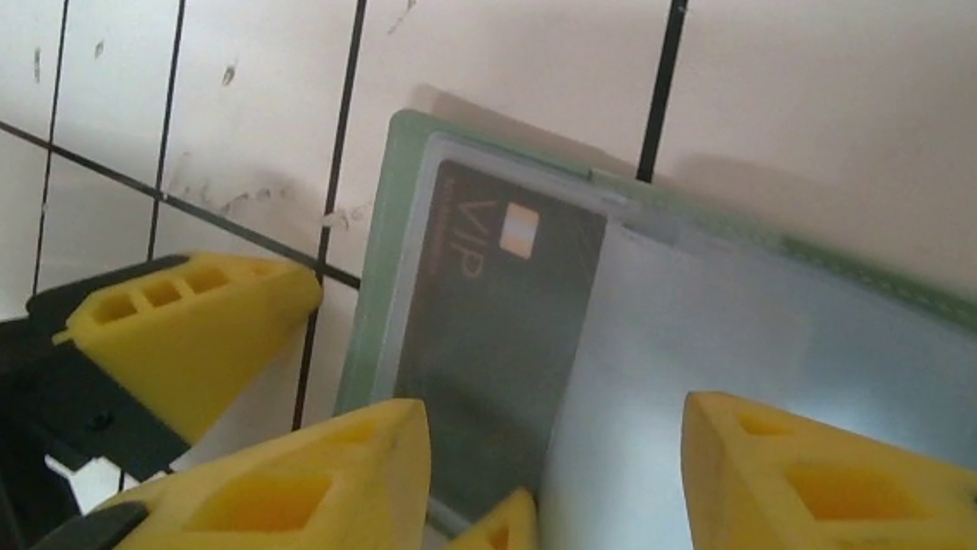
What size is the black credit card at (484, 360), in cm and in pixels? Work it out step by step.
True size ≈ 8.4 cm
Opposite edges: (451, 508), (524, 187)
Size in pixels = sqrt((524 - 451)^2 + (508 - 187)^2) = 329 px
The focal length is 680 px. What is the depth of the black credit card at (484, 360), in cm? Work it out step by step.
Depth = focal length * true size / size in pixels = 680 * 8.4 / 329 = 17.4 cm
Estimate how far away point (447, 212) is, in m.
0.173
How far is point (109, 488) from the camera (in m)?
0.288
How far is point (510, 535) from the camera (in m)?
0.140
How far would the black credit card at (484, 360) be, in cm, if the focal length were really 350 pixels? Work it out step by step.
Depth = focal length * true size / size in pixels = 350 * 8.4 / 329 = 8.9 cm
